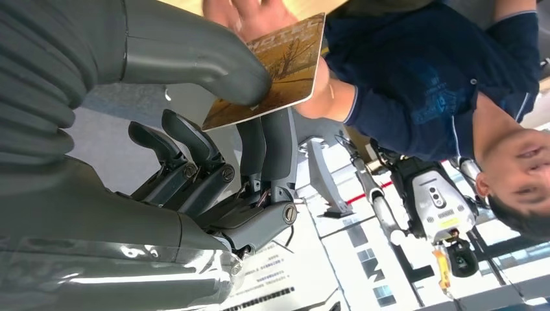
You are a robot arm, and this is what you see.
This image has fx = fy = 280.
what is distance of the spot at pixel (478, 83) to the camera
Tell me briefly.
The depth is 22 inches.
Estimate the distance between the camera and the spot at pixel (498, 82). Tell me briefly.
I'd say 22 inches.
